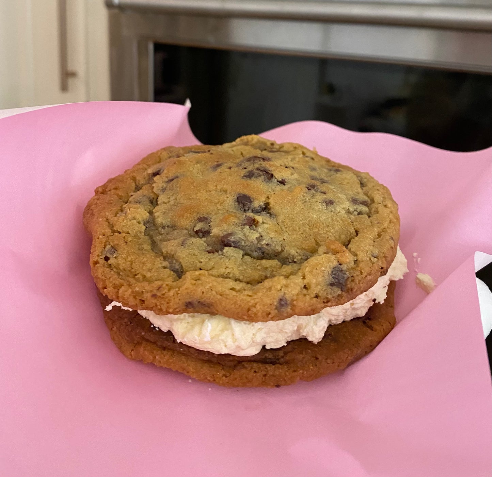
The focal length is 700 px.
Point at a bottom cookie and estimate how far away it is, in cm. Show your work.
Location: (262, 362)
Opposite edges: (121, 350), (392, 328)
Size in the image = √((392 - 121)² + (350 - 328)²) = 272 px
True size ≈ 7.9 cm
Depth = focal length × true size / size in the image = 700 × 7.9 / 272 = 20.3 cm
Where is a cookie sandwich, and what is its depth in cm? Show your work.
Location: (246, 260)
Opposite edges: (91, 251), (403, 273)
Size in the image = √((403 - 91)² + (273 - 251)²) = 313 px
True size ≈ 9.2 cm
Depth = focal length × true size / size in the image = 700 × 9.2 / 313 = 20.6 cm
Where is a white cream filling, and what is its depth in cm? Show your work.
Location: (268, 330)
Opposite edges: (106, 308), (406, 271)
Size in the image = √((406 - 106)² + (308 - 271)²) = 302 px
True size ≈ 8.6 cm
Depth = focal length × true size / size in the image = 700 × 8.6 / 302 = 19.9 cm
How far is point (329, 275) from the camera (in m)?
0.19
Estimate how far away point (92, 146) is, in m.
0.23
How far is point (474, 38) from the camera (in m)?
0.29
